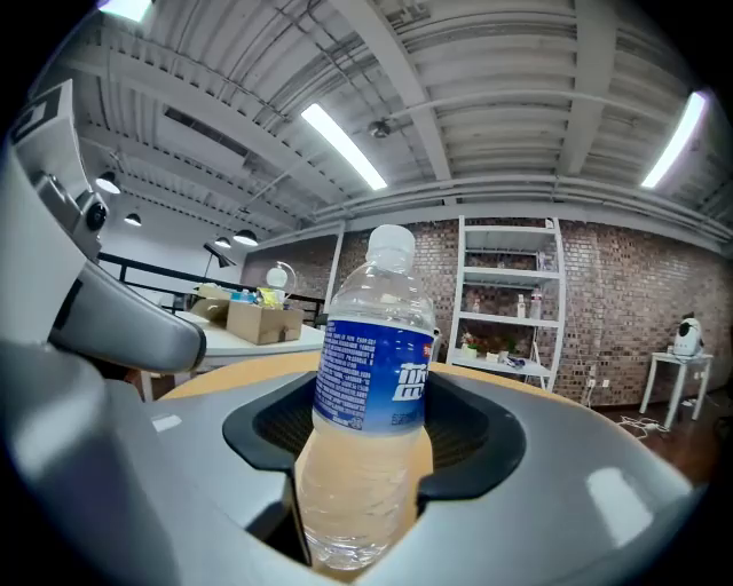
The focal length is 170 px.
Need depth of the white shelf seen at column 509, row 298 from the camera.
1.68 m

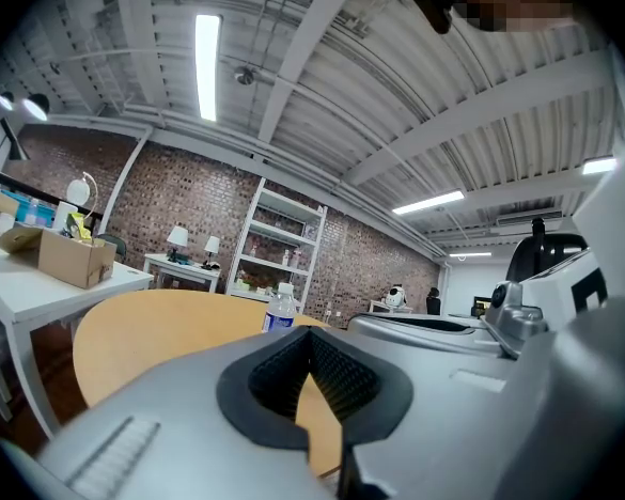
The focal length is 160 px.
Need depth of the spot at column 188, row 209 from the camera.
1.93 m

